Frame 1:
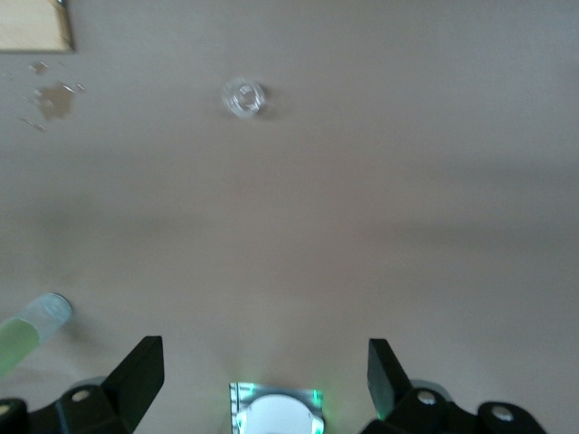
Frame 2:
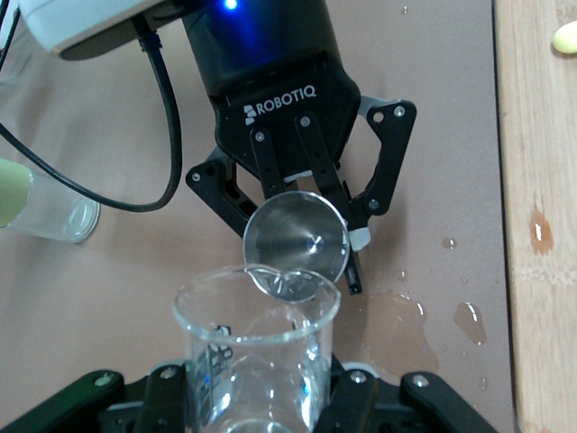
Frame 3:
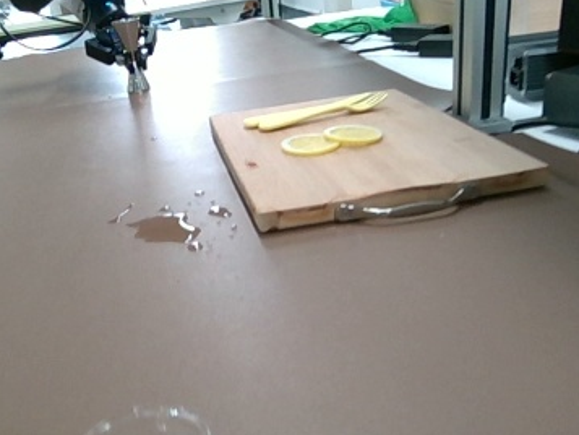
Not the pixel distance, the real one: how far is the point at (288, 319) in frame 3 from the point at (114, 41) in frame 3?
30.7 inches.
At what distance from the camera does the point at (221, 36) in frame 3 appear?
63.2 inches.
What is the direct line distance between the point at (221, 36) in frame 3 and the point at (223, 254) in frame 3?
49.1 inches.
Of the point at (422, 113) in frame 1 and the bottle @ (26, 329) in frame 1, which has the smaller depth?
The point at (422, 113) in frame 1.
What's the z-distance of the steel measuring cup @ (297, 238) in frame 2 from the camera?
6.7 inches.
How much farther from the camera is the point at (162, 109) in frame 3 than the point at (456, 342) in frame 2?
27.0 inches.
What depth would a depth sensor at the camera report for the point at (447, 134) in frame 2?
10.8 inches.
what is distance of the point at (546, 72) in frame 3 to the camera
30.5 inches.
